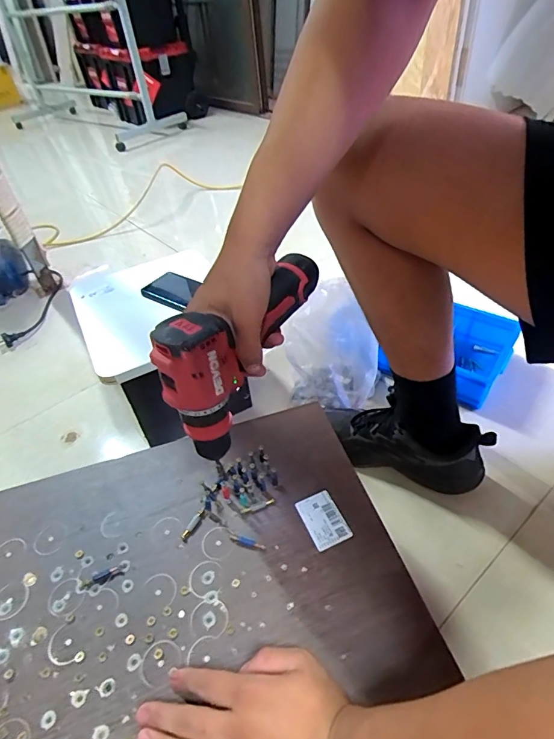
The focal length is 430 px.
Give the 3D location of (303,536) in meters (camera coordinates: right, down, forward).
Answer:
(0.028, 0.176, 0.451)

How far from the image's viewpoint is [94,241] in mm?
1489

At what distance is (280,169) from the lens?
35.5 cm

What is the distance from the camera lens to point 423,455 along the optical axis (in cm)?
63.9

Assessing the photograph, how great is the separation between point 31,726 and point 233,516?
9.30 inches

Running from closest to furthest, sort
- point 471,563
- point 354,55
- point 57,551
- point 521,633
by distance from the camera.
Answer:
point 354,55 < point 57,551 < point 521,633 < point 471,563

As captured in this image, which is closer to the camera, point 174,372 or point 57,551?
point 174,372

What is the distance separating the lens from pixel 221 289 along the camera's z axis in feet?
1.225

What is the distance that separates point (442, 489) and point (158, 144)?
2596 mm

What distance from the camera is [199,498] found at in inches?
19.38

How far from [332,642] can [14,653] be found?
290 mm

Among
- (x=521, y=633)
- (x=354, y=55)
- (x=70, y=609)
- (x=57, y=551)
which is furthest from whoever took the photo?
(x=521, y=633)

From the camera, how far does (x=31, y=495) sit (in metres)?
0.511

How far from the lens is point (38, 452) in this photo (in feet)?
2.754

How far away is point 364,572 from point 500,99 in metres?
2.403

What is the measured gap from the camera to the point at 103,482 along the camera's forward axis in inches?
20.51

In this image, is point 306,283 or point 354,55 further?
point 306,283

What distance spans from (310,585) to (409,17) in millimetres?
500

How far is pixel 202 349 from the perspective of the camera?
34.2 centimetres

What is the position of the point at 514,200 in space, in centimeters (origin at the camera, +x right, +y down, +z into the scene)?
(21.8, -15.5, 39.2)

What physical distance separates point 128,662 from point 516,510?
585mm

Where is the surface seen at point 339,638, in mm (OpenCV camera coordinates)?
(55, 238, 379)

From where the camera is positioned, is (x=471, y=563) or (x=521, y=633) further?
(x=471, y=563)
